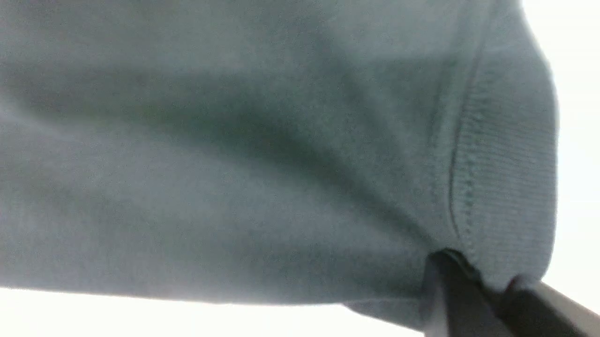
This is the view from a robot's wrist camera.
Give me the depth of the surface at x=80, y=167.
~162 mm

Checking: how far is the surface at x=21, y=134 from the surface at x=80, y=167?
~25 mm

How far from the camera would you say the surface at x=565, y=18 is?
~146 mm

Could you estimate how far the surface at x=35, y=180 is from the camera?
~162 mm

How far apart, point to point, are the surface at x=543, y=27 and the surface at x=41, y=175?
~190 mm

Find the depth of the surface at x=21, y=134.
~161 mm

